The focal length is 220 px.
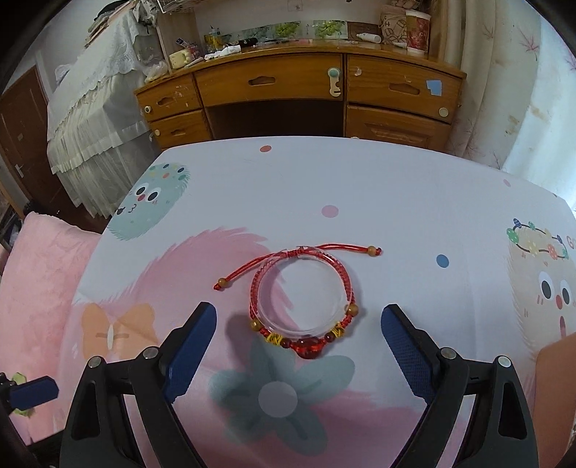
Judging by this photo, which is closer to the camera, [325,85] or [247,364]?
[247,364]

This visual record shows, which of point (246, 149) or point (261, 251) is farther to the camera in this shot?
point (246, 149)

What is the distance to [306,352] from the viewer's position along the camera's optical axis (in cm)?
10.5

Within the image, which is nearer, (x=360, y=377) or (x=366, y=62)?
(x=360, y=377)

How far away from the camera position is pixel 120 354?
0.11 meters

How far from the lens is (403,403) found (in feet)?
0.27

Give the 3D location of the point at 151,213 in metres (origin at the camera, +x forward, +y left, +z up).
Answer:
(0.197, 0.139, 0.023)

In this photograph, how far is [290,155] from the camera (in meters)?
0.22

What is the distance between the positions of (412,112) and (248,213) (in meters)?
0.63

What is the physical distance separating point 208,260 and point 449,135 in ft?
2.48

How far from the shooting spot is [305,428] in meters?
0.08

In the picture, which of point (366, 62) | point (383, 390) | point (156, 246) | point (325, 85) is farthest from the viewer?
point (325, 85)

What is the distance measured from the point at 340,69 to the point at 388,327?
654mm

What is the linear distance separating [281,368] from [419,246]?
120 millimetres

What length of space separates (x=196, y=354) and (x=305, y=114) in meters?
0.72

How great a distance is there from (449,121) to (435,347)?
0.72 m

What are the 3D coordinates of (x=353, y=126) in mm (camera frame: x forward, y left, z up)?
(630, -204, 343)

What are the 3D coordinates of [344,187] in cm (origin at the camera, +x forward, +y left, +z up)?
(17.9, -4.6, 3.8)

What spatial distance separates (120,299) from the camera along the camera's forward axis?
14.1 cm

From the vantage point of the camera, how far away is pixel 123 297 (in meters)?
0.14

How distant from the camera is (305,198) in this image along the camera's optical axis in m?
0.18

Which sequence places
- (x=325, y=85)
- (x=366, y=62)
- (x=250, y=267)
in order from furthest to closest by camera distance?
(x=325, y=85) > (x=366, y=62) > (x=250, y=267)

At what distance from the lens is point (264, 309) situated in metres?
0.13
